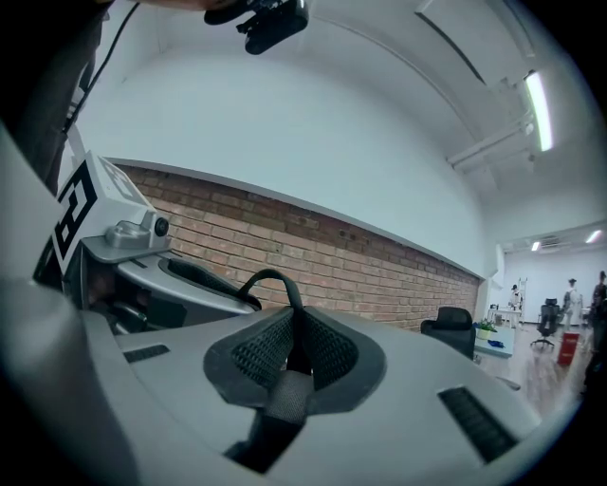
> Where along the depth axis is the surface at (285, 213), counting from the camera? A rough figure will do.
76 cm.
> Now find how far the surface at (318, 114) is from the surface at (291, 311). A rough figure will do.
107 cm.
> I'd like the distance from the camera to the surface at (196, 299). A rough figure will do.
7 cm.
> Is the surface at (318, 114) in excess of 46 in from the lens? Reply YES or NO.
NO.
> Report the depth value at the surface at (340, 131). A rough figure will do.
77 cm.
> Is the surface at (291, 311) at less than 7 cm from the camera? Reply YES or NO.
NO.
